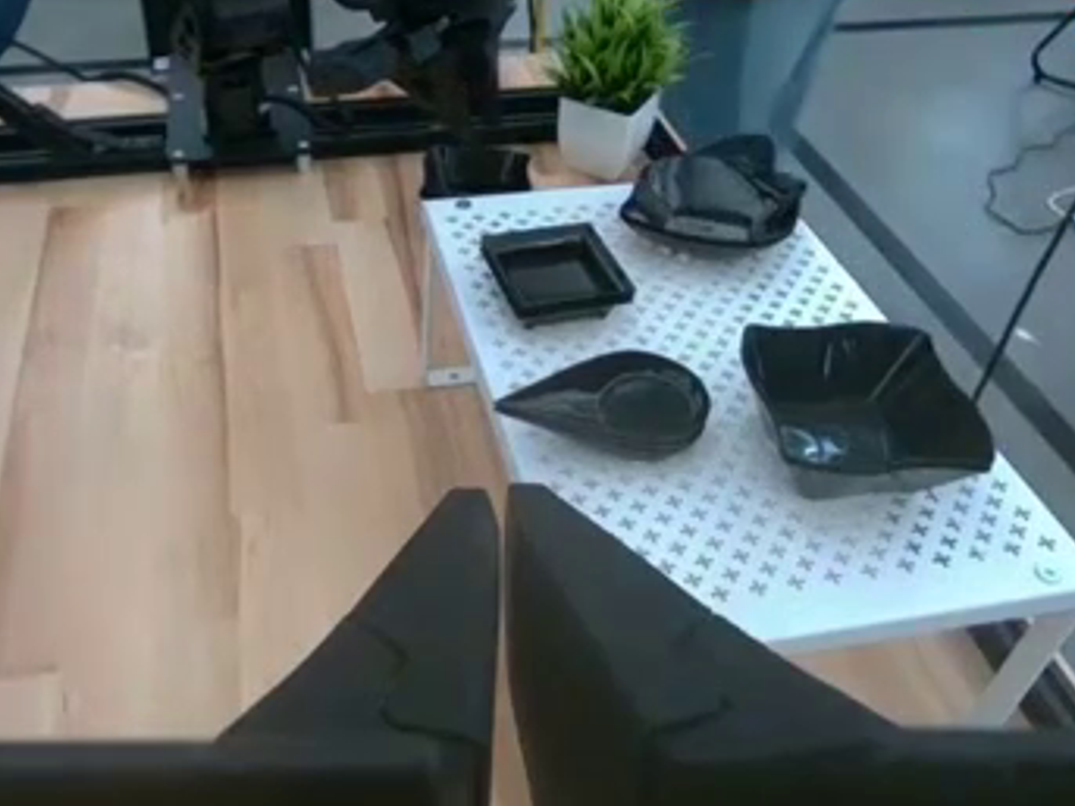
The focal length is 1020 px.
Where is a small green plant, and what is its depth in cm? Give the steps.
Location: (618, 61)
Endpoints: (559, 32), (684, 63)
Apparent size = √((684 - 559)² + (63 - 32)²) = 129 px
True size ≈ 10.4 cm
Depth = focal length × true size / apparent size = 1020 × 10.4 / 129 = 82.2 cm
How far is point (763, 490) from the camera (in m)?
0.432
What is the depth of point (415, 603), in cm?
7.5
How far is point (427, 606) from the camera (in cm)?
7.4
